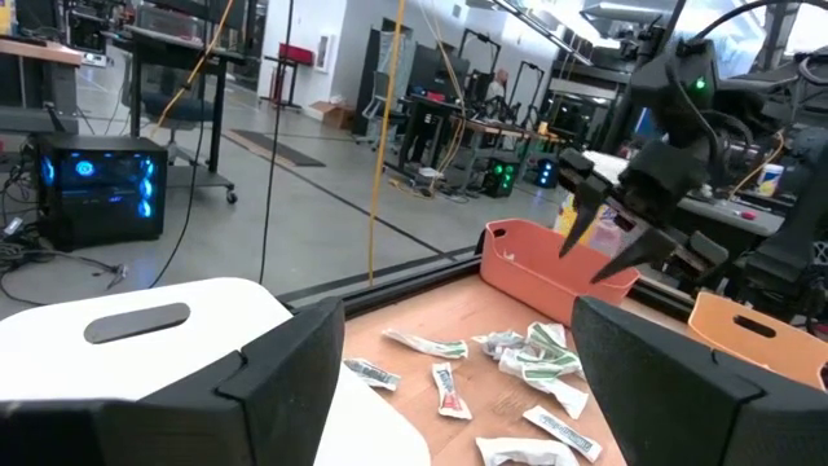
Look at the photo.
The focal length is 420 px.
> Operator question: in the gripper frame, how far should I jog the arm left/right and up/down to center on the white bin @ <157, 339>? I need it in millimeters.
175 millimeters to the left, 95 millimeters down.
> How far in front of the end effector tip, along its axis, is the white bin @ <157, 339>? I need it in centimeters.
12.8 centimeters.
